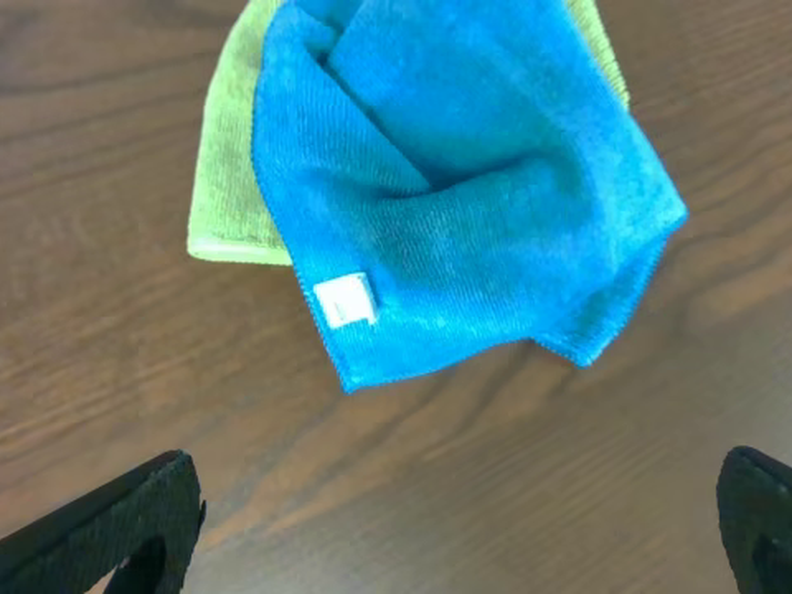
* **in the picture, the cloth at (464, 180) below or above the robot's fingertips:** above
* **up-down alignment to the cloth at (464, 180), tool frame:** 2cm up
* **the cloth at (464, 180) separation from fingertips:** 16cm
